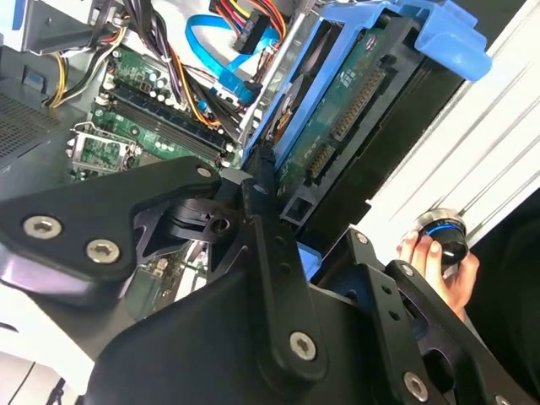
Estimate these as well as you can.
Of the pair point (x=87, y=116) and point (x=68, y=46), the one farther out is point (x=87, y=116).
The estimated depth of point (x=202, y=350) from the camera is 2.4 inches.
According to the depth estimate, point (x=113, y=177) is 3.4 inches from the camera.
